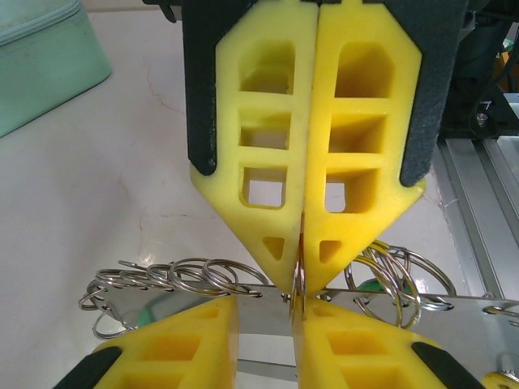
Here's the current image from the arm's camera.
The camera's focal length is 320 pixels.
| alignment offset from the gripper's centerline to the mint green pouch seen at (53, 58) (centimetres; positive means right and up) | -23, 6 |
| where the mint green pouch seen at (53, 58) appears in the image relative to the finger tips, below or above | above |
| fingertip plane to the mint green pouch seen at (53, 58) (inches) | 12 |
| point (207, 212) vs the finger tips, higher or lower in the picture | higher |
